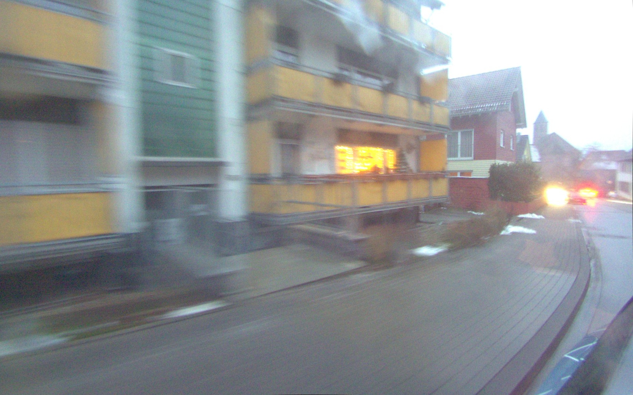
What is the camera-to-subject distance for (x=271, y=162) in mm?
8340

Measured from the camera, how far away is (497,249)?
25.4 ft

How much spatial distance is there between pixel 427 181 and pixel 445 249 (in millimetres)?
5787

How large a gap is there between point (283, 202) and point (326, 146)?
16.2ft

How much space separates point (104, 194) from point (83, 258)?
2099 mm

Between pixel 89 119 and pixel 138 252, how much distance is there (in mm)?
2981

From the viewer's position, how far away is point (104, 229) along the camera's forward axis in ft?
19.2

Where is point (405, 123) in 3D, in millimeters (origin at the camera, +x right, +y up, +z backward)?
(3334, 2410, -11749)

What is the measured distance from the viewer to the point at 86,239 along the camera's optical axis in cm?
570

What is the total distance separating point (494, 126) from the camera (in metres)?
21.2

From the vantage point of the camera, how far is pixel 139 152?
25.0 ft

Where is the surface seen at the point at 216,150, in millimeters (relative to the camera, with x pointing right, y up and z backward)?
(-2601, 1140, -8896)

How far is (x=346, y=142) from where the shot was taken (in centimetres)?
1207

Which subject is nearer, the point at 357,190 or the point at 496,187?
the point at 357,190

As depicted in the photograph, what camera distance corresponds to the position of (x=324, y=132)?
11.3m

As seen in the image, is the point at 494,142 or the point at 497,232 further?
the point at 494,142

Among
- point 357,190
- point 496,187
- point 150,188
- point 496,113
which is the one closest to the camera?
point 150,188

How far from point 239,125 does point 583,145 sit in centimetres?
9819

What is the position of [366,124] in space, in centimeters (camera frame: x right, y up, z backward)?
(190, 233, -1145)

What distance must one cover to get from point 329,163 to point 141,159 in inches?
236

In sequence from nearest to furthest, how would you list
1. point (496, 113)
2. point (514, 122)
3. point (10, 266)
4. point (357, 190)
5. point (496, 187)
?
point (10, 266) → point (357, 190) → point (496, 187) → point (496, 113) → point (514, 122)

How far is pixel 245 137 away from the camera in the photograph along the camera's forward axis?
30.4ft

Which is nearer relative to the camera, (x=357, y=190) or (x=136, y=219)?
(x=136, y=219)
